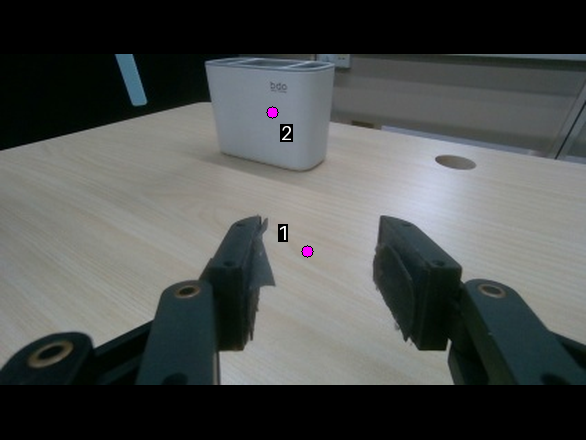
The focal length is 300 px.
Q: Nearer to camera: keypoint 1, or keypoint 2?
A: Keypoint 1.
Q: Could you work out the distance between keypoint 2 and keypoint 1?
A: About 6.9 in.
